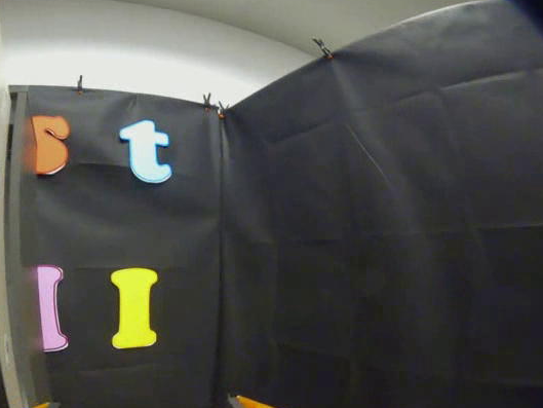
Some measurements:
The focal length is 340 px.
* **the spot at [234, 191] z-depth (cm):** 107.9
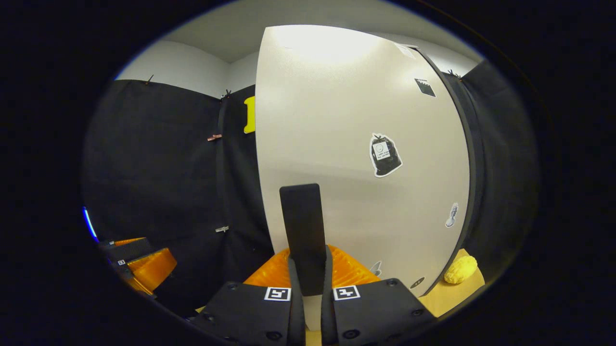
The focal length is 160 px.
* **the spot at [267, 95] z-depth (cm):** 17.2
